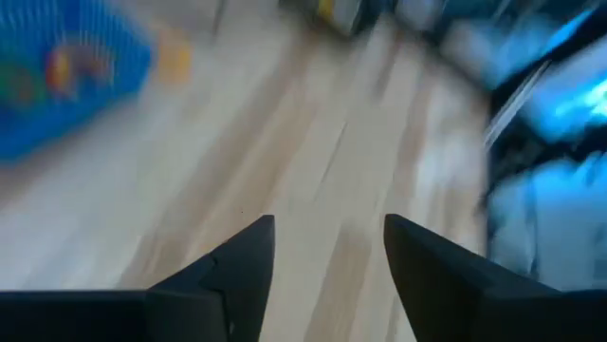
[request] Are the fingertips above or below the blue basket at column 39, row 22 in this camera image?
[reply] below
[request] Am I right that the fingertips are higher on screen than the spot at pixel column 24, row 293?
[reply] yes
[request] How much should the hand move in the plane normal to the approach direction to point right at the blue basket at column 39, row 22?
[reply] 249 mm left / 90 mm up
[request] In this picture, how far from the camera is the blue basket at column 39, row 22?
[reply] around 272 mm
